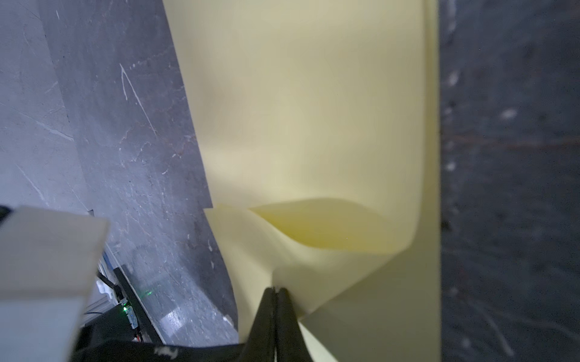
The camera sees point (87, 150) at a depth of 333 mm.
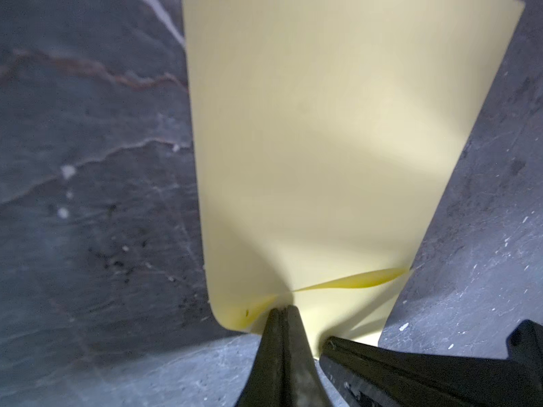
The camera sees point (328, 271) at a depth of 96 mm.
